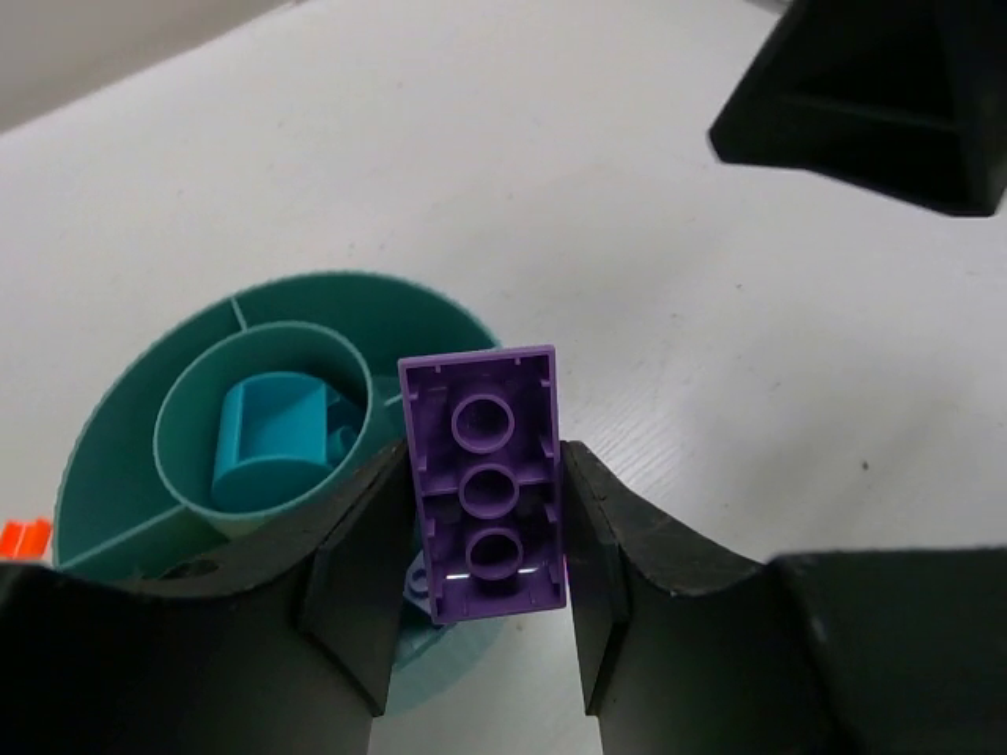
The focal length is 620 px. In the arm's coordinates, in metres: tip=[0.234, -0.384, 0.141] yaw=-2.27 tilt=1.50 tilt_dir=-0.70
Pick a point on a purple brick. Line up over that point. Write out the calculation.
Purple brick: at (480, 408)
Spot straight below the gripper: (483, 453)
Error right in the image ≈ 0.000 m
Error up in the image ≈ 0.004 m
Image right, in the arm's axes = (cos(yaw), sin(yaw)) = (cos(-2.27), sin(-2.27)) = (-0.644, -0.765)
Image up, in the arm's axes = (-sin(yaw), cos(yaw)) = (0.765, -0.644)
Move = error right * image right + error up * image up = 0.000 * (-0.644, -0.765) + 0.004 * (0.765, -0.644) = (0.003, -0.003) m
Goal = tip + move = (0.234, -0.384) + (0.003, -0.003) = (0.237, -0.387) m
Distance to move = sqrt(0.003^2 + (-0.003)^2) = 0.004 m
Lined up to begin with (within 0.02 m)? 0.004 < 0.02, so yes
